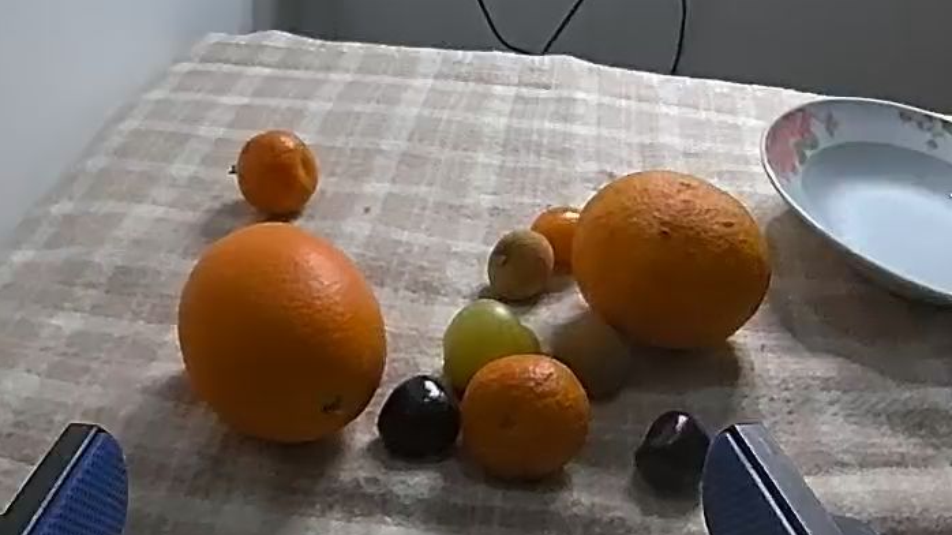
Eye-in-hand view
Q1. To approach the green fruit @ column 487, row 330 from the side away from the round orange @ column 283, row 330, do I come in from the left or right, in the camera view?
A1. right

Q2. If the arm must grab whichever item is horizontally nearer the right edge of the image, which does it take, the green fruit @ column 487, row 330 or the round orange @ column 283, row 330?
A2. the green fruit

